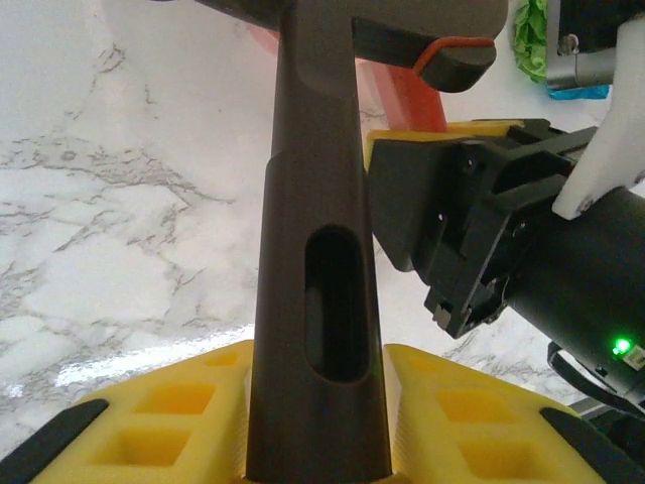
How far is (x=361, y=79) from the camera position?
0.208m

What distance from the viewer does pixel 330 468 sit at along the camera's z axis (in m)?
0.061

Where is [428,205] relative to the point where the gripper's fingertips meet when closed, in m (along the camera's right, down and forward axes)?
(0.039, -0.043, 0.051)

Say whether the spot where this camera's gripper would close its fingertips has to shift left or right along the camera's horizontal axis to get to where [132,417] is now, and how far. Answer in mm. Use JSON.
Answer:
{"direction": "left", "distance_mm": 31}

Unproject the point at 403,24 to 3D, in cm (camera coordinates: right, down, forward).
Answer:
(2.4, -6.3, 11.4)

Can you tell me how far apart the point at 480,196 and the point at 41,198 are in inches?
6.83

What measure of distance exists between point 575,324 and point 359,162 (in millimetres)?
90

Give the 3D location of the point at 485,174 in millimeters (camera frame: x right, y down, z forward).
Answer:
(54, -21, 129)

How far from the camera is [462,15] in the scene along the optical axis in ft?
0.423

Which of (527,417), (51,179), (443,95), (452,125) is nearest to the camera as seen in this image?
(527,417)

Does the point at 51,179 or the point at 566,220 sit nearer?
the point at 566,220

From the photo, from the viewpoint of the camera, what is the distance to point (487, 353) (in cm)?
28.4

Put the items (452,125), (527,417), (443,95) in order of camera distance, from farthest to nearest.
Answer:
(443,95)
(452,125)
(527,417)

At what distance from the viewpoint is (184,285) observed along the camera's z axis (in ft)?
0.635

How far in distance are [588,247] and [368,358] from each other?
88 millimetres

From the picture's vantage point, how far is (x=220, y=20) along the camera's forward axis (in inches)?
7.00

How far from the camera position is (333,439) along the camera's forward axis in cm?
6.3

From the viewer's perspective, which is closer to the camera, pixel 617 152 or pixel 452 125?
pixel 617 152

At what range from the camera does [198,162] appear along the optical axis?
185 millimetres

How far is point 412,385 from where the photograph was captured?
73mm

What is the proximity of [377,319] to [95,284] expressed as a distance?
0.152 meters

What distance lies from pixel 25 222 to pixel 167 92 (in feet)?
0.267

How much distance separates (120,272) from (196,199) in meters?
0.048

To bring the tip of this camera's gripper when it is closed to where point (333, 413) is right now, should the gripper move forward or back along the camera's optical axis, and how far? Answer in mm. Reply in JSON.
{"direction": "back", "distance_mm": 31}

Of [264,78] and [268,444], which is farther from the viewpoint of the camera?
[264,78]

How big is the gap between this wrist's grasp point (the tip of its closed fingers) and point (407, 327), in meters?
0.167

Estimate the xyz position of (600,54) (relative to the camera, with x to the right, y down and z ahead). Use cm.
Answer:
(7.4, -4.9, 10.3)
